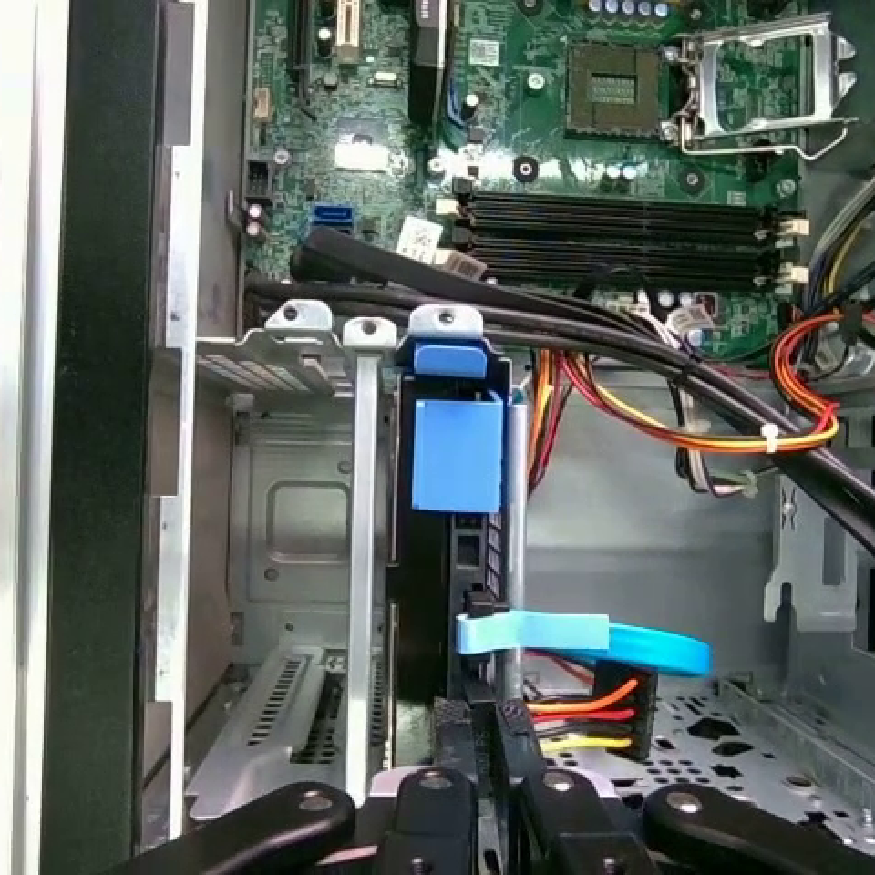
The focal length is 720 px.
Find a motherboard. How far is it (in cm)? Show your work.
Location: (494, 132)
Edges: (245, 172), (799, 178)
Size in the image = √((799 − 245)² + (178 − 172)²) = 554 px
True size ≈ 24.3 cm
Distance from the camera = focal length × true size ÷ size in the image = 720 × 24.3 ÷ 554 = 31.6 cm
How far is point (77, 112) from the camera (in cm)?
14.7
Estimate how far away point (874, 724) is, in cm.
26.7
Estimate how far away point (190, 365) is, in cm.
15.6
